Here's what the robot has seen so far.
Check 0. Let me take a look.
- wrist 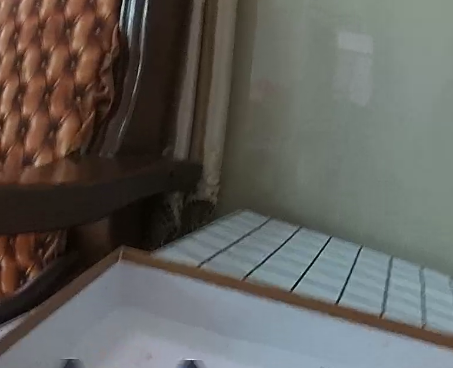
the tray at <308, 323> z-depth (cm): 29.5
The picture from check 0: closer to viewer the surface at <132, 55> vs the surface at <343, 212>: surface at <132, 55>
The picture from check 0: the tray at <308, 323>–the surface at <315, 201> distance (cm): 39.8
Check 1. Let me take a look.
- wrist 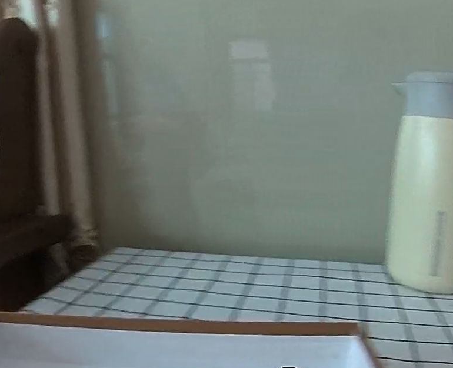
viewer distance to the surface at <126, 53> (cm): 71.2
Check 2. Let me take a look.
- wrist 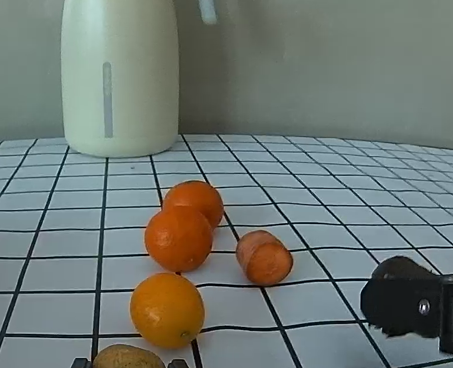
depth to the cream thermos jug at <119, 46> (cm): 43.1
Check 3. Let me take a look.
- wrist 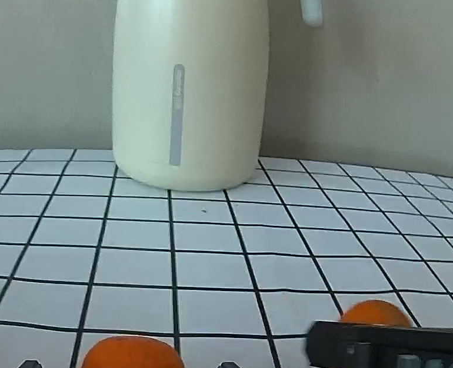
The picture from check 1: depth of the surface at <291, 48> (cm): 65.8
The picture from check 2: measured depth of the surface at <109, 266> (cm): 26.0
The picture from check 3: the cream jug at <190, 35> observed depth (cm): 32.1
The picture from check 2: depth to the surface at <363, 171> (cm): 49.9
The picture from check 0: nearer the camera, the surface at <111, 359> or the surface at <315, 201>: surface at <111, 359>
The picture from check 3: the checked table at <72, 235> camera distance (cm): 28.1
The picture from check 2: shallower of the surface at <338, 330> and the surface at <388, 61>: surface at <338, 330>
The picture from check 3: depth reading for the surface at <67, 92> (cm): 45.3
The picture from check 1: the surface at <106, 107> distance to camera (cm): 72.9
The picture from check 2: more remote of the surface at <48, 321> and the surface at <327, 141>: surface at <327, 141>
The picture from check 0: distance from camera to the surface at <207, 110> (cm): 68.5
